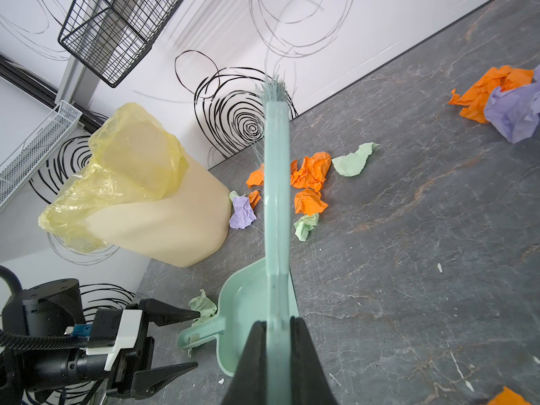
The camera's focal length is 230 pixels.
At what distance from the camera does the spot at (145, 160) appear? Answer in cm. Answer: 39.0cm
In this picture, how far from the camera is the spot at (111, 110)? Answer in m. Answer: 0.743m
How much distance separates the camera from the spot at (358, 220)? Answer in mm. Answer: 309mm
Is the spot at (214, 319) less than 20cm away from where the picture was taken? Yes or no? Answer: no
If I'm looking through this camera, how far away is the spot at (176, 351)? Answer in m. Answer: 0.433m
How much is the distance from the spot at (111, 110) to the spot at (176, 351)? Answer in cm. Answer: 70.6cm
